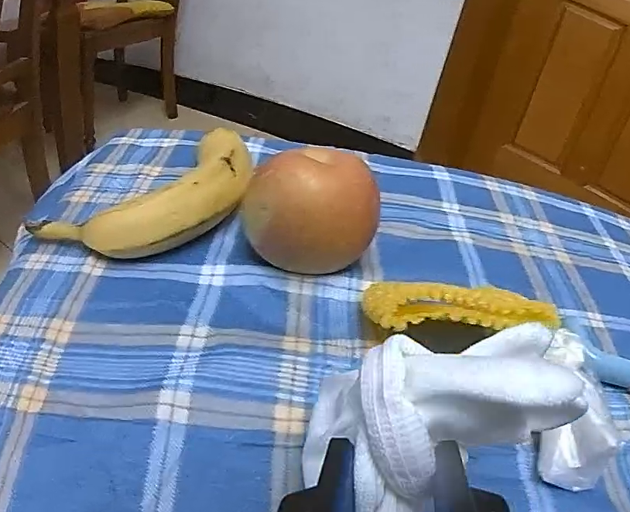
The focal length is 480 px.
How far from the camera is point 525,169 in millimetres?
1497

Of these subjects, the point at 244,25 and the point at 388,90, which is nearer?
the point at 388,90

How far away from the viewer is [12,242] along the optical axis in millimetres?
1100

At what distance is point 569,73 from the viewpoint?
127.0cm

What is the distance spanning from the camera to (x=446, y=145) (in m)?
1.389

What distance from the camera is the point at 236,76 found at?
1.666 meters

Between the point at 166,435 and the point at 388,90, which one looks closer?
the point at 166,435

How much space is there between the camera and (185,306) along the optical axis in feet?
0.724

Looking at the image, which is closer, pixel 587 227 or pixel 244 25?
pixel 587 227

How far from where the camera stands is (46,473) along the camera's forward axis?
0.144 metres

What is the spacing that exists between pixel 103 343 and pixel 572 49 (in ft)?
4.980

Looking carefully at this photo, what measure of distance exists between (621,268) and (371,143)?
126.2 cm

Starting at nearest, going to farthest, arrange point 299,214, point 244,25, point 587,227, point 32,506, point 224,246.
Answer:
point 32,506, point 299,214, point 224,246, point 587,227, point 244,25

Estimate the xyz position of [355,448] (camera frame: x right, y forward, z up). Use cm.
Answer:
(0.9, 10.4, -4.5)

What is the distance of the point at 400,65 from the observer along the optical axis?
1346 millimetres

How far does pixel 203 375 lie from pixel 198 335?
2.3 centimetres

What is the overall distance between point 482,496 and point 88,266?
0.728 feet

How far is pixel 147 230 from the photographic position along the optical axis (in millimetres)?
231

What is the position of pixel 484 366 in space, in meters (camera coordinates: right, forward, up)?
(0.042, 0.109, -0.027)

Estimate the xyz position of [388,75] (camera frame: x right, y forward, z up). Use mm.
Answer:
(204, 1384, 562)

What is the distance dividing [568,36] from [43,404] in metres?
1.556

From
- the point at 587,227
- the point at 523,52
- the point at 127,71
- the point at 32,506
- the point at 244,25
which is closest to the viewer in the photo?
the point at 32,506

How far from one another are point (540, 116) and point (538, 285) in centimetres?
134.0
